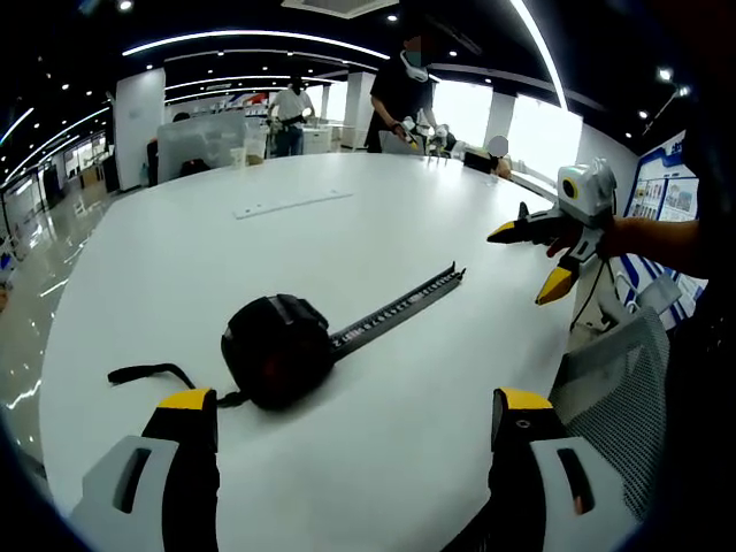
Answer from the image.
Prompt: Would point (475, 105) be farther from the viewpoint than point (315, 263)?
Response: yes

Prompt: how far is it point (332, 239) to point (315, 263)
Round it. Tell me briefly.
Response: Straight-line distance, point (332, 239) to point (315, 263): 8 centimeters.

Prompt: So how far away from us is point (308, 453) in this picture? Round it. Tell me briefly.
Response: Point (308, 453) appears at a camera distance of 16 centimeters.

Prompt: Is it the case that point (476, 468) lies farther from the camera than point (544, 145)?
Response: no

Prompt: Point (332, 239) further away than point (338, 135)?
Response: no

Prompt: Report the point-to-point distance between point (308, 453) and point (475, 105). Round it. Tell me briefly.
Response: The vector from point (308, 453) to point (475, 105) has a length of 633 centimeters.

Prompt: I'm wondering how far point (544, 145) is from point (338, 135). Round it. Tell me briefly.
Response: The direct distance between point (338, 135) and point (544, 145) works out to 472 centimeters.

